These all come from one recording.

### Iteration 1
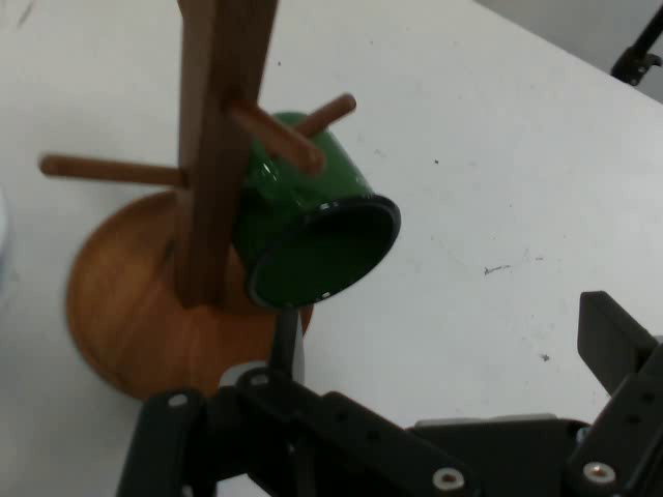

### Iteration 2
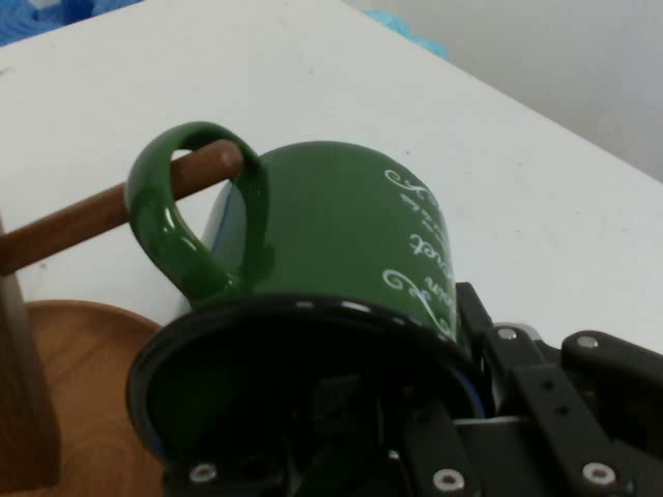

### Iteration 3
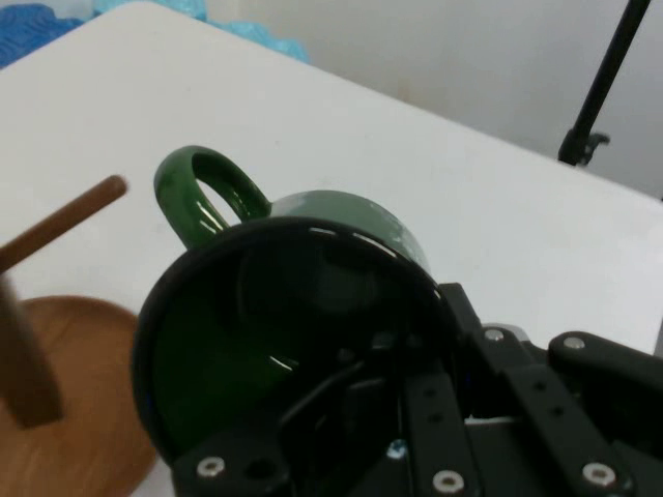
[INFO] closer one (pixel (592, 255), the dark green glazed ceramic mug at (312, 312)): The dark green glazed ceramic mug at (312, 312).
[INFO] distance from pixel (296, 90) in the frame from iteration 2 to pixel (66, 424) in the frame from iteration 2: 31 cm.
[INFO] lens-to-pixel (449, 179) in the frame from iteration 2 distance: 42 cm.
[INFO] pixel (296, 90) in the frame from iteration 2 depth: 47 cm.
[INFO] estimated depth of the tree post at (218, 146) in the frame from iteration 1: 25 cm.
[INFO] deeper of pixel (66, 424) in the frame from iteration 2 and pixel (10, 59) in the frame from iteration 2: Pixel (10, 59) in the frame from iteration 2.
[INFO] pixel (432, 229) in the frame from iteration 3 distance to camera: 50 cm.
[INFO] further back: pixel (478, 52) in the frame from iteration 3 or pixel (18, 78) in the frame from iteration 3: Pixel (478, 52) in the frame from iteration 3.
